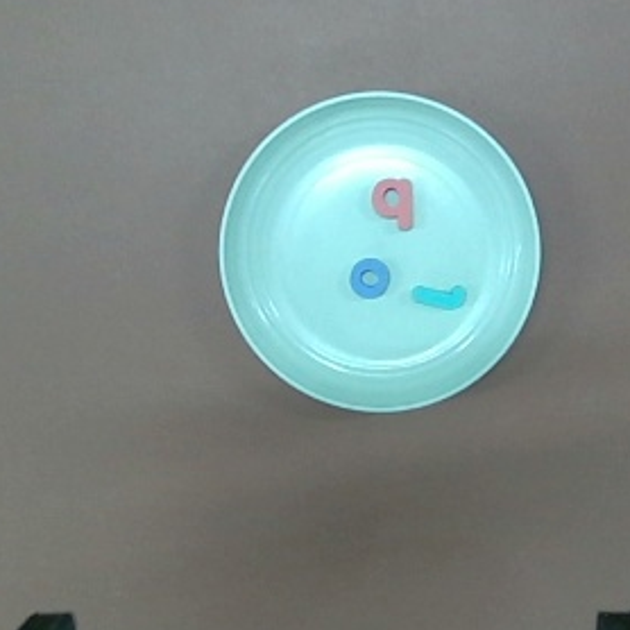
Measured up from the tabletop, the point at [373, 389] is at 2.0 cm.
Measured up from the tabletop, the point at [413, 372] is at 1.5 cm.
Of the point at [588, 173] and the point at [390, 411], the point at [588, 173] is lower.
